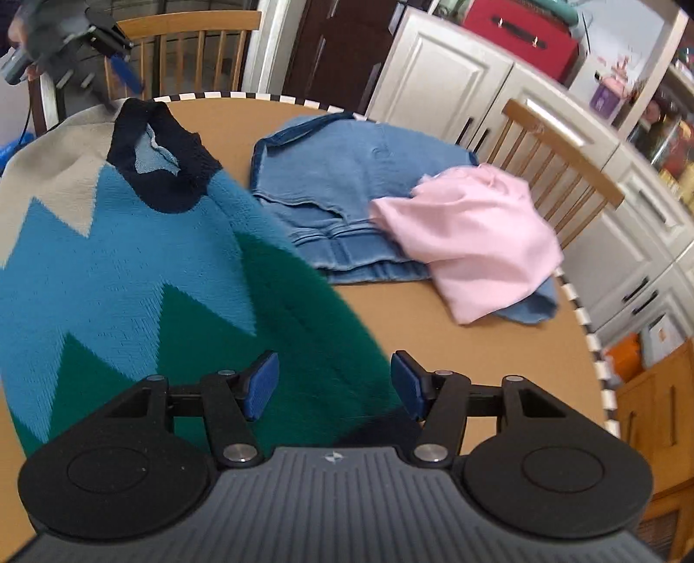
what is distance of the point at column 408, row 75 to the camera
approximately 1.031 m
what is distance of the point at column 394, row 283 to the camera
approximately 0.303 m
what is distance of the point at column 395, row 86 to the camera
approximately 1.089 m
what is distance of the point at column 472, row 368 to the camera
approximately 0.263 m
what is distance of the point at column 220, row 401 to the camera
approximately 0.077 m
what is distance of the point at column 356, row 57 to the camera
approximately 1.611 m
